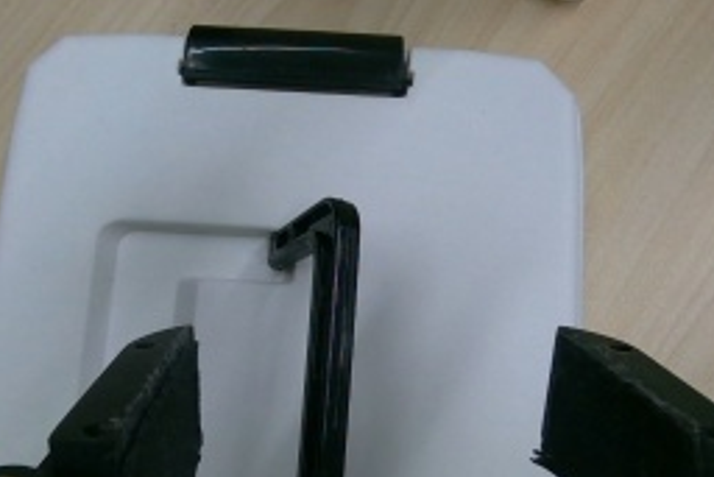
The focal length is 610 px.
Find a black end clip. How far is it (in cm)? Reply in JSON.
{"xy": [294, 59], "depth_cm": 18.1}
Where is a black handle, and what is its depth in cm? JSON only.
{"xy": [330, 414], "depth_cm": 12.9}
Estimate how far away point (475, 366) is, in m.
0.17
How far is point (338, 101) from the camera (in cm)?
18.3
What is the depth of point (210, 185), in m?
0.18
